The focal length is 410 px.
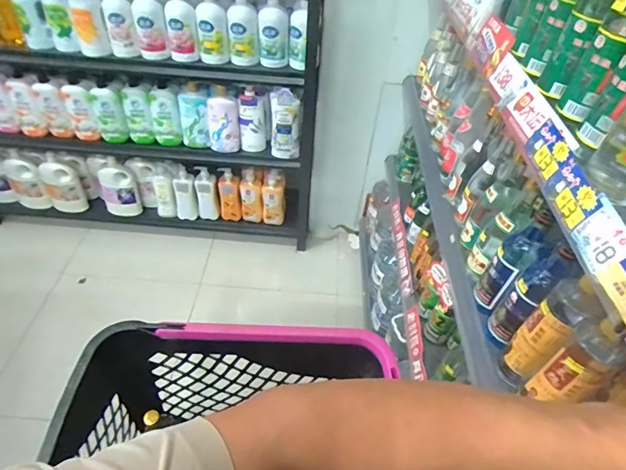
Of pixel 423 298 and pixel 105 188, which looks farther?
pixel 105 188

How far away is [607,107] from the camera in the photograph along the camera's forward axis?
47.8 cm

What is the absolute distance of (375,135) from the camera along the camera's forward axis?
5.412 feet

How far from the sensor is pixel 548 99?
581mm

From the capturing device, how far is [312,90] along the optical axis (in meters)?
1.427

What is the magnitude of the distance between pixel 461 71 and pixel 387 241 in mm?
643

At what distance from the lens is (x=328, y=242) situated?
191.6cm

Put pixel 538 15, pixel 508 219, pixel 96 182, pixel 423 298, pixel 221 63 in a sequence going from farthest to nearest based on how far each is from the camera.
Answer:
1. pixel 96 182
2. pixel 221 63
3. pixel 423 298
4. pixel 508 219
5. pixel 538 15

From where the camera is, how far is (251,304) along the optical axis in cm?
180.3

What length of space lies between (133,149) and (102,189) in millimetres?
305

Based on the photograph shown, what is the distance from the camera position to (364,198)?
1.860 metres

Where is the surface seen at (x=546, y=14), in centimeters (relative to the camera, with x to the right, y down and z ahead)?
(33.5, -31.7, 59.1)

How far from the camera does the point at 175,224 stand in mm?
1893

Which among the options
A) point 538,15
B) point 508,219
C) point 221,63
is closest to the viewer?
point 538,15

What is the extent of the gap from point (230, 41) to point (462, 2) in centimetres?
69.8

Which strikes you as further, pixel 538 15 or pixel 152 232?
pixel 152 232

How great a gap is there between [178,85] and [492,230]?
118.5cm

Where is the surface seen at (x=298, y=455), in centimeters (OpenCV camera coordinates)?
(-0.9, 13.0, 24.3)

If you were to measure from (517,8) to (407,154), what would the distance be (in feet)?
2.533

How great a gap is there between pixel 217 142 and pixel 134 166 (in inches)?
18.06

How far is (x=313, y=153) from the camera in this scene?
5.552 ft

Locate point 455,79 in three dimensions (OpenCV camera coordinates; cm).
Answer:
(35.6, -38.9, 103.3)

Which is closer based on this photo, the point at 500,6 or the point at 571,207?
the point at 571,207
